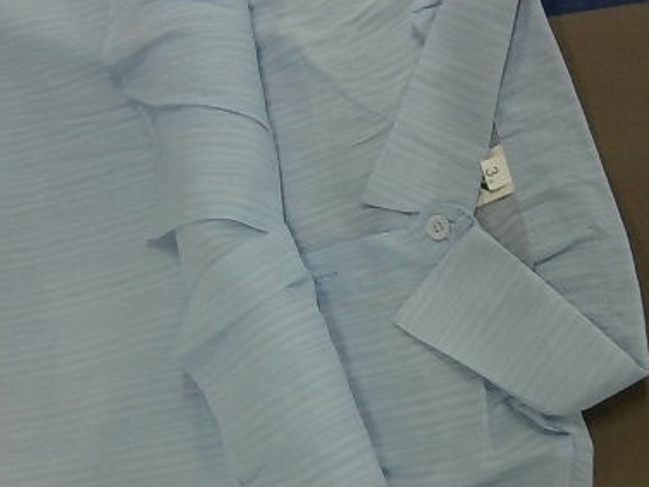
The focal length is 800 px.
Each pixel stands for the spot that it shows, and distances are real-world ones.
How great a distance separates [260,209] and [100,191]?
12.4 cm

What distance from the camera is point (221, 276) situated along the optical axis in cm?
41.7

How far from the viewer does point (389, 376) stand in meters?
0.391

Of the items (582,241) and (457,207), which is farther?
(457,207)

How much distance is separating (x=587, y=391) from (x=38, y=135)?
1.229 feet

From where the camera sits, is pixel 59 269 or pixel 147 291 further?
pixel 59 269

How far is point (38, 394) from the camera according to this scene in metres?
0.493

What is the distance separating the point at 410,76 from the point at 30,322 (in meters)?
0.282

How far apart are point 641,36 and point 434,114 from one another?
103 millimetres

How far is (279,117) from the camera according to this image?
1.454 feet

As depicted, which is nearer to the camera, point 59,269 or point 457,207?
point 457,207

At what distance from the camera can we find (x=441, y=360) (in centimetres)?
37.9

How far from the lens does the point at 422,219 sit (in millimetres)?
394

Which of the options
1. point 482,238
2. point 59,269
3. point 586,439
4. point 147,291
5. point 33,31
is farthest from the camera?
point 33,31

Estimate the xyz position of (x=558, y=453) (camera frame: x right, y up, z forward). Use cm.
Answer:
(10.5, -9.4, 35.0)

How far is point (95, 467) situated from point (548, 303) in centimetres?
27.6

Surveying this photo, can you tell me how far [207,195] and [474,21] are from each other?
0.548 ft

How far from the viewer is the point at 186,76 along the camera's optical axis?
46.6 cm

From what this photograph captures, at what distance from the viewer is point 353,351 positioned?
15.81 inches

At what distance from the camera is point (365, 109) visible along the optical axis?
1.370 feet

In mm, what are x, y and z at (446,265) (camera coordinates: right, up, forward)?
(59, -11, 383)

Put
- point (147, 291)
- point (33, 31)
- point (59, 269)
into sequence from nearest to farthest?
point (147, 291)
point (59, 269)
point (33, 31)

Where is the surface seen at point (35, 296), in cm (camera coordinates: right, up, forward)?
(-18.0, -3.3, 50.6)
